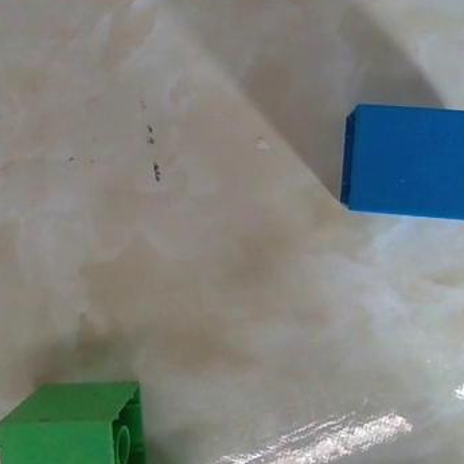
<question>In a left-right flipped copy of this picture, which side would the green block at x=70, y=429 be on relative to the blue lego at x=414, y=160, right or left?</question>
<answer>right</answer>
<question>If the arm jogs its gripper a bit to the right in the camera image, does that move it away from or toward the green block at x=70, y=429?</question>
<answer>away from</answer>
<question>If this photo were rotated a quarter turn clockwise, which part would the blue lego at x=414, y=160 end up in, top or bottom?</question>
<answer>bottom</answer>
